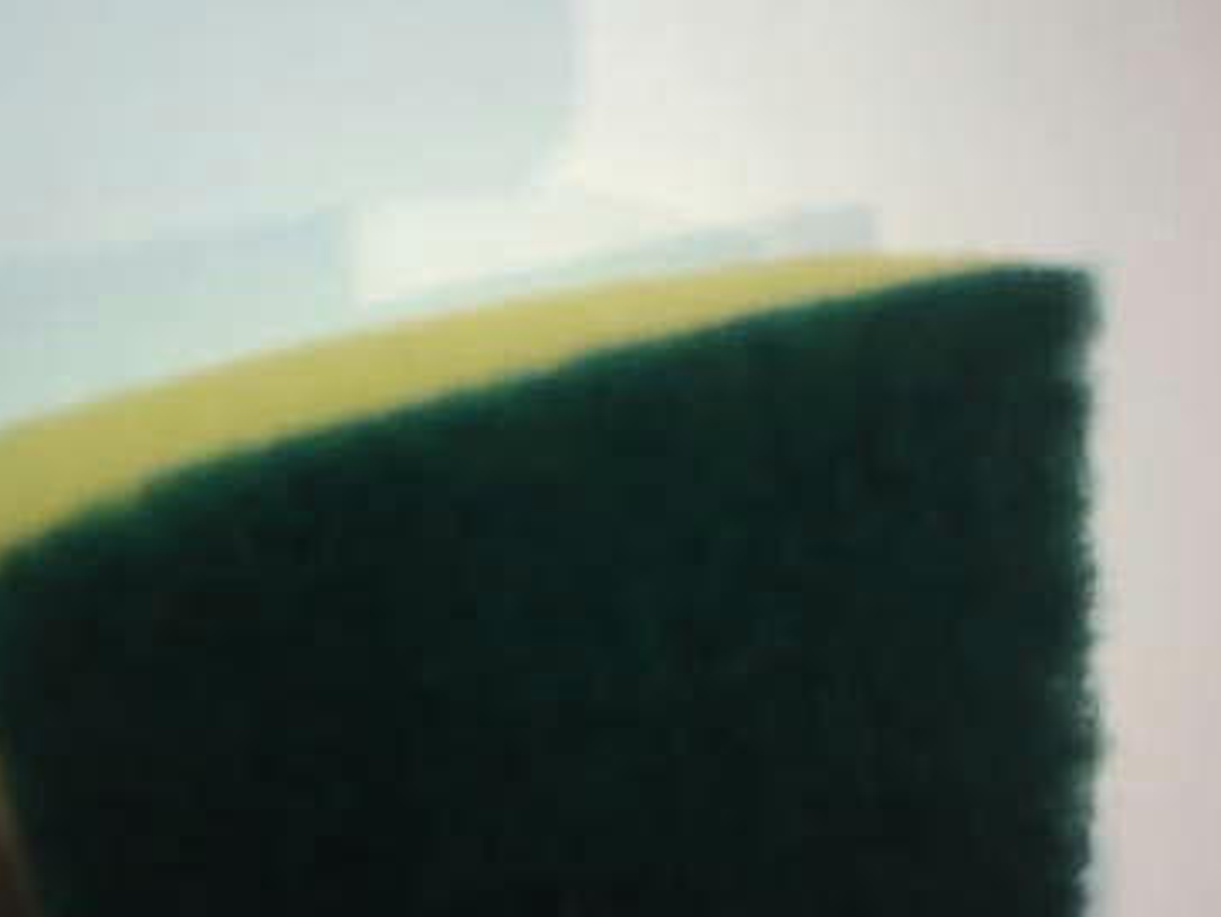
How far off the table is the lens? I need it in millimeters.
100mm
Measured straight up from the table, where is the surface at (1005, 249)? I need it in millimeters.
0mm
